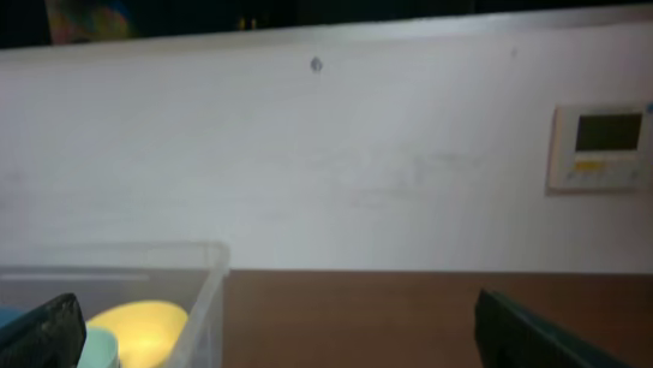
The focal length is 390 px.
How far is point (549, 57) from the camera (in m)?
0.541
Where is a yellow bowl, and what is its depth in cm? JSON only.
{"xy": [136, 334], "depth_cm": 41.8}
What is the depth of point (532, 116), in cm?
56.0
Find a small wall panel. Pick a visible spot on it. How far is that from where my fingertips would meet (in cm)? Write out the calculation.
Where the fingertips would meet: at (269, 313), depth ≈ 9.5 cm
Small wall panel: at (600, 146), depth ≈ 55.3 cm
Ahead = object depth - fingertip depth = 55.3 - 9.5 = 45.8 cm
Right of the fingertips ≈ 47.4 cm
Down from the fingertips ≈ -7.0 cm
Straight-line distance = √(ahead² + right² + down²) = √(45.8² + 47.4² + (-7.0)²) = 66.3 cm
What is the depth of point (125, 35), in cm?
63.9
